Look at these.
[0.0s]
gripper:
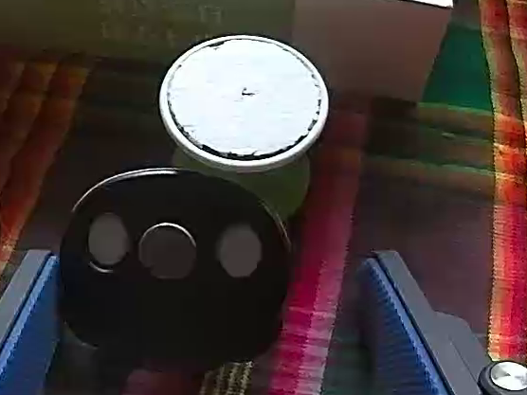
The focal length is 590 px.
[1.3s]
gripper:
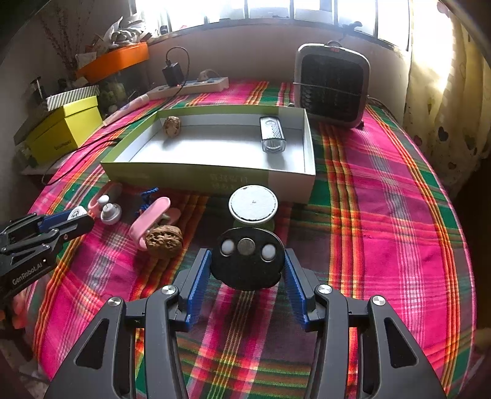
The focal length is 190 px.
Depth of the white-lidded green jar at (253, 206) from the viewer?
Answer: 0.129m.
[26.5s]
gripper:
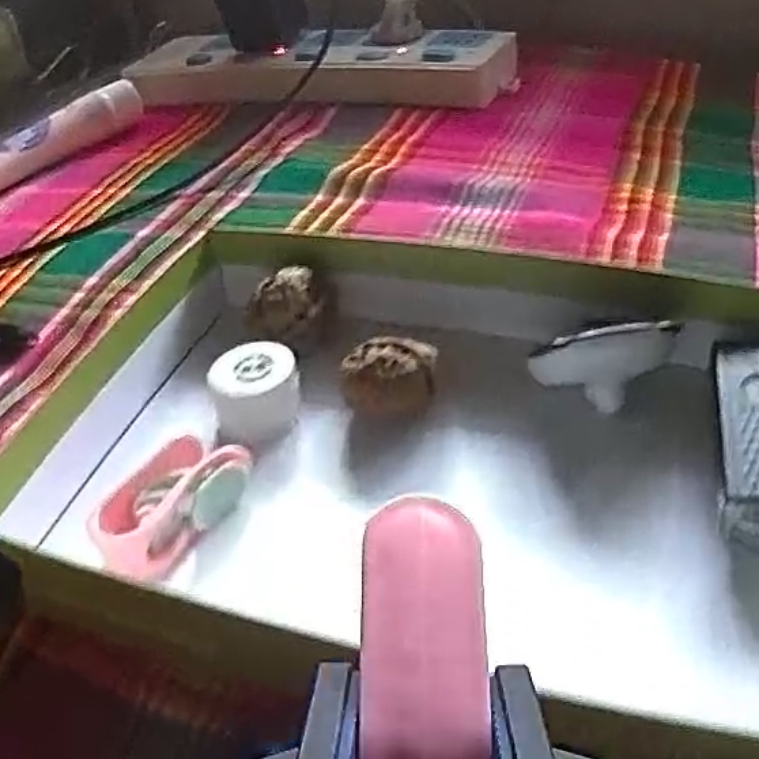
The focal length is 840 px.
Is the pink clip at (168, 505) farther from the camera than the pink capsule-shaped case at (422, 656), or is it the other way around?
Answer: The pink clip.
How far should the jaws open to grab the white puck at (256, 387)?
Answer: 0.027m.
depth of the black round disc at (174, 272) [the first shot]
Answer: 0.106m.
